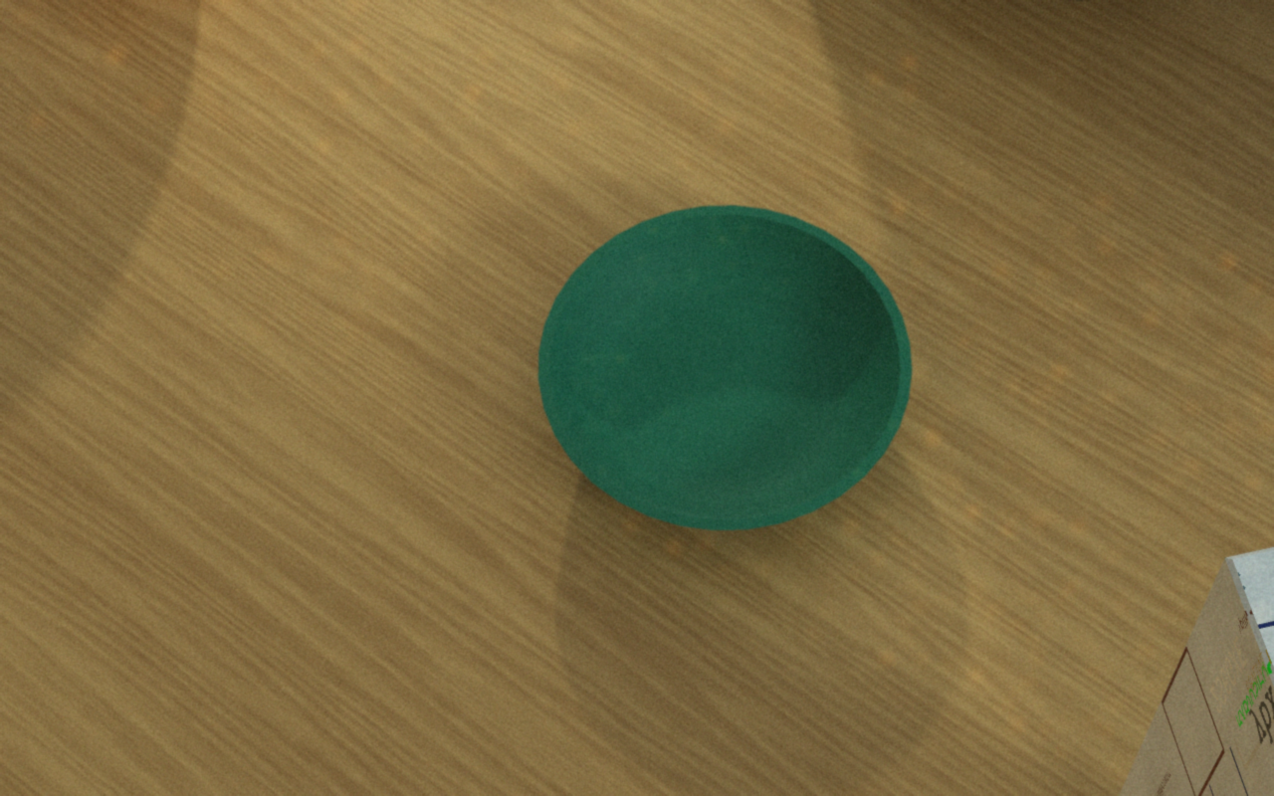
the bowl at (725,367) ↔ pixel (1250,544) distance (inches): 5.6
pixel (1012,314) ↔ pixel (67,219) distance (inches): 10.3
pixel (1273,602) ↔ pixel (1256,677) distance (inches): 0.5
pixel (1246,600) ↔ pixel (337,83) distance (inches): 15.2
